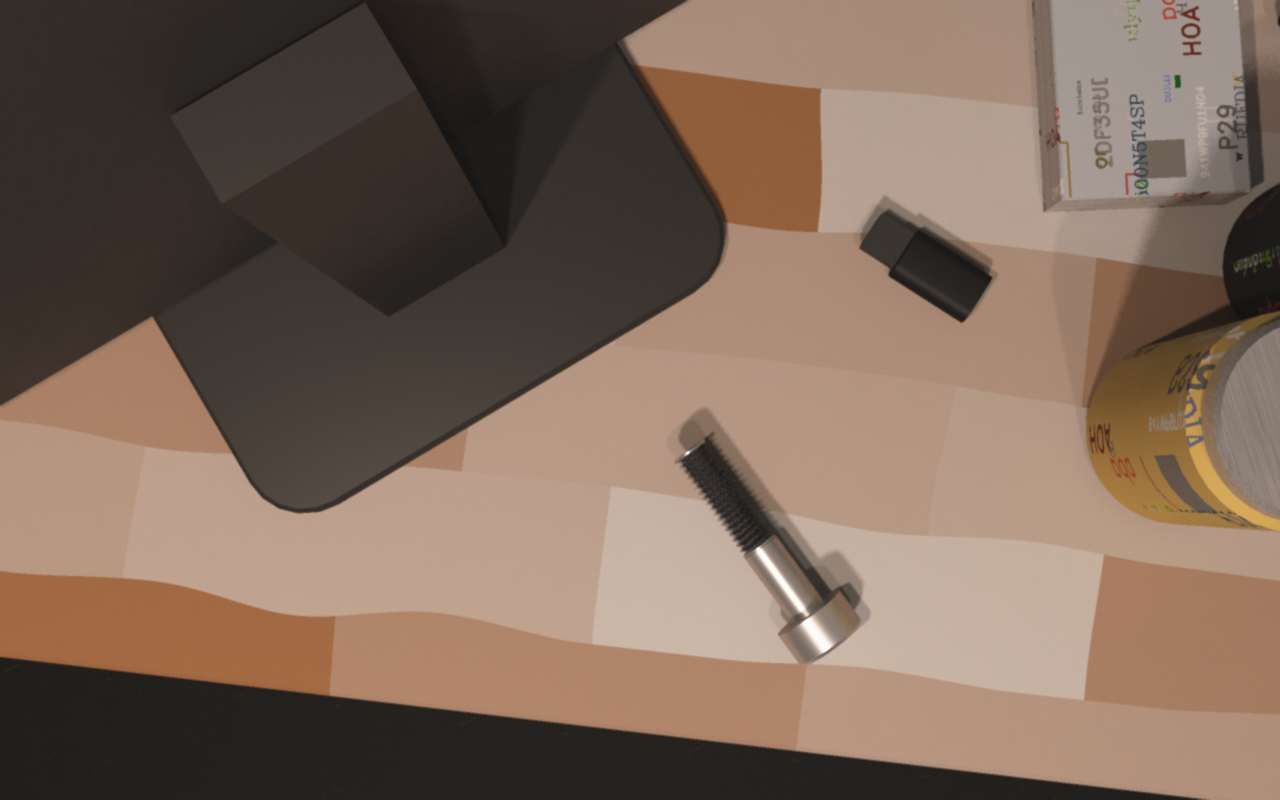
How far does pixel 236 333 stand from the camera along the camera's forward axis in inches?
26.48

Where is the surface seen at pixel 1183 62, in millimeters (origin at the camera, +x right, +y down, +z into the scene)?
(215, -134, 658)

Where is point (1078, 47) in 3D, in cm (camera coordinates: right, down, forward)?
(17.4, -14.0, 65.8)

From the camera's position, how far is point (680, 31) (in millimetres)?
689

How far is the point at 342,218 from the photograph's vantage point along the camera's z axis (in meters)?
0.482

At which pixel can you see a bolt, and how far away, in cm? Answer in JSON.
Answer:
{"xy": [774, 566], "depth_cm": 65.5}

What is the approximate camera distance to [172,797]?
4.622 ft

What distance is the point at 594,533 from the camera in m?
0.679

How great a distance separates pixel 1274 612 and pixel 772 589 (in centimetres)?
20.7

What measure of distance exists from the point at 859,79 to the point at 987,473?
0.171 metres

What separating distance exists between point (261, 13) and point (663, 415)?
1.081ft

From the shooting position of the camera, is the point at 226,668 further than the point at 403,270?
Yes

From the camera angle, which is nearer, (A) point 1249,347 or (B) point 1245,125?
(A) point 1249,347

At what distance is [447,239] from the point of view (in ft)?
1.950

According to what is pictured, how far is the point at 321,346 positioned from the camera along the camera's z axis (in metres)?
0.672

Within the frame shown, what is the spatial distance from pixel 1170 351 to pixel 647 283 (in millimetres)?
204

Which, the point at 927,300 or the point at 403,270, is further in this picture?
the point at 927,300

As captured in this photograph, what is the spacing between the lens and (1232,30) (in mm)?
659
